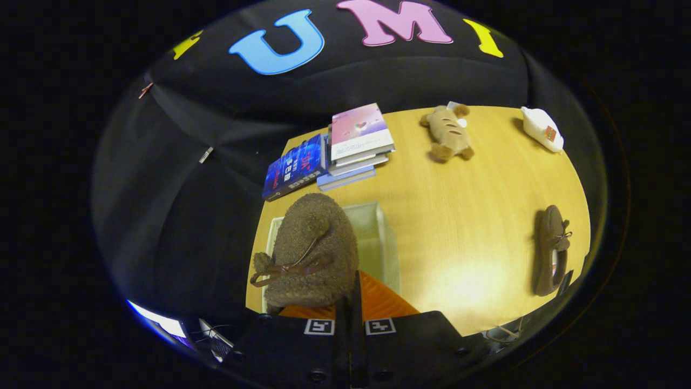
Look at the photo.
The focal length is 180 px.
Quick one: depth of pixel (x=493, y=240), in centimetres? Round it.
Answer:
27 cm from the camera.
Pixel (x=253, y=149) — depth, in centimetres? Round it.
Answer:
The depth is 83 cm.
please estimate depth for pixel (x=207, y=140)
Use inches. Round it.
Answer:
It's about 25 in away.
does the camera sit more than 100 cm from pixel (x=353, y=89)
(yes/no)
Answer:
no
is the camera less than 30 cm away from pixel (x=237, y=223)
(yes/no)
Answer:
no
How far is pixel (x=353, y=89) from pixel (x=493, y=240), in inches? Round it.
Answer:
The distance is about 28 in.
